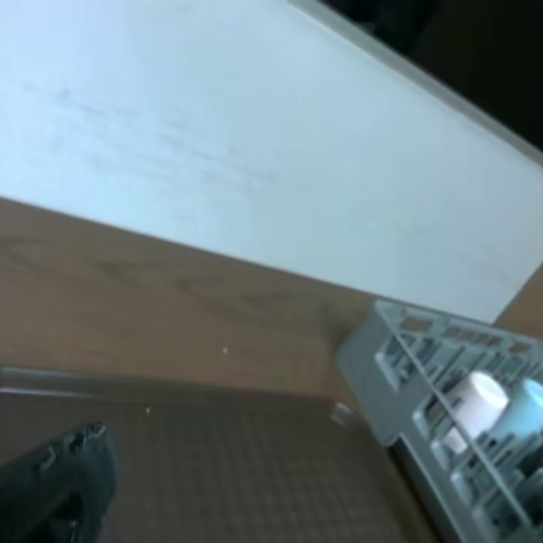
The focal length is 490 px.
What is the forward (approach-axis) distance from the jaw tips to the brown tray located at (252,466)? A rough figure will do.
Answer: Roughly 25cm.
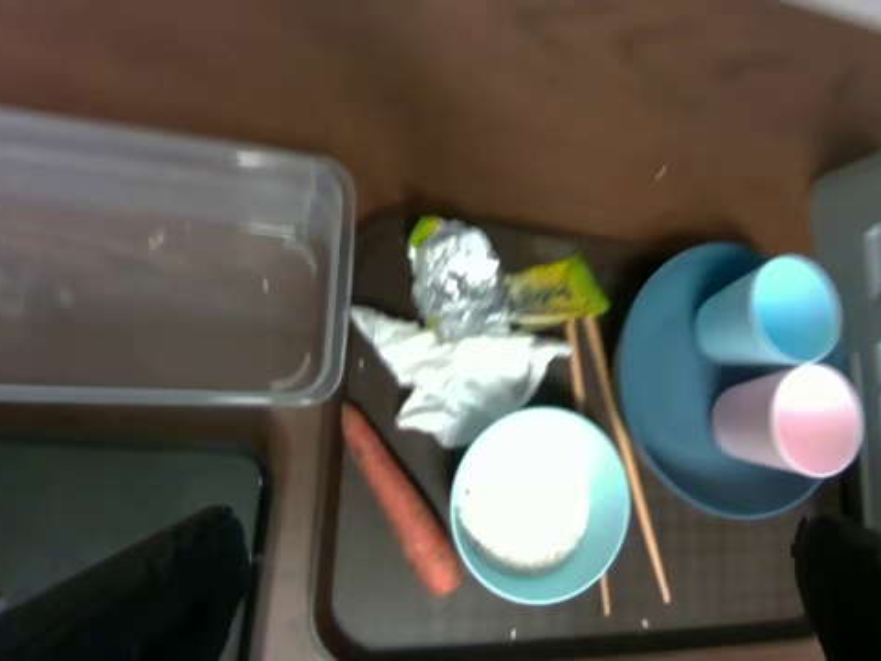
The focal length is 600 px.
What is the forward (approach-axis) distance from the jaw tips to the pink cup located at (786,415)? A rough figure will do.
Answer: Roughly 27cm.
